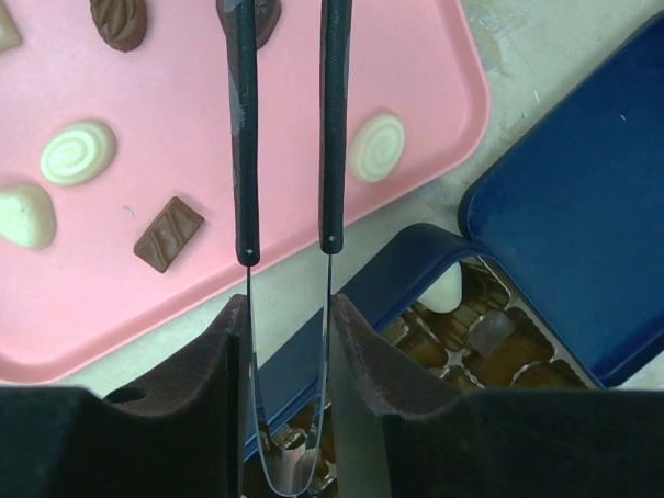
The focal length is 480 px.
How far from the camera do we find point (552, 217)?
303 mm

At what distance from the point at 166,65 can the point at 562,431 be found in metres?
0.238

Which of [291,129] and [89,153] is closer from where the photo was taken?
[89,153]

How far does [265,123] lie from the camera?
9.65 inches

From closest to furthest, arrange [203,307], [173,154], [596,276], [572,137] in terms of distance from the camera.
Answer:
1. [173,154]
2. [203,307]
3. [572,137]
4. [596,276]

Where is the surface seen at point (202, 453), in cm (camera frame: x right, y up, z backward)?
(-1.8, -2.8, -6.3)

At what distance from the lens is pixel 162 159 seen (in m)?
0.237

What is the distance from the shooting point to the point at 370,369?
87 mm

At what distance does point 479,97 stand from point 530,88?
39mm

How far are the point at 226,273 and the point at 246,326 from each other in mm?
146

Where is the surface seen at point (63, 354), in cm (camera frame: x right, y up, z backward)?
(-14.7, -5.8, -24.7)

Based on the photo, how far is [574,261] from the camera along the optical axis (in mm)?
316

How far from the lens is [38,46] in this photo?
210 mm

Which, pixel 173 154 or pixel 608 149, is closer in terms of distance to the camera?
pixel 173 154

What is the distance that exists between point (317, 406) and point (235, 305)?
137 millimetres

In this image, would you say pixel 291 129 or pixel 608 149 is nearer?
pixel 291 129

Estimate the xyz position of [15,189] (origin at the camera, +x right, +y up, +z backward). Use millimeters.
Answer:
(-151, 29, -216)

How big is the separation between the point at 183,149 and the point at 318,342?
123mm

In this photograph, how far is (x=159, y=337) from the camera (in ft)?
0.859

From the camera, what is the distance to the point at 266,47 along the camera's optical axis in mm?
236

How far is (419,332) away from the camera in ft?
0.878

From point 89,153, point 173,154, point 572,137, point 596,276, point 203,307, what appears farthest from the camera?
point 596,276

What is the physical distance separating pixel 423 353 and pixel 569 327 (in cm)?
13.0
